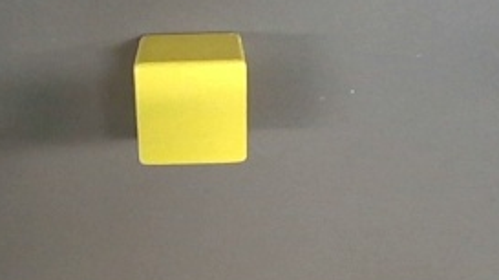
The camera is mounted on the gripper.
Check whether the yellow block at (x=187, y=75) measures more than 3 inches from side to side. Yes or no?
No
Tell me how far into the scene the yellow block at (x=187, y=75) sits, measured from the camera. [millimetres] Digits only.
316
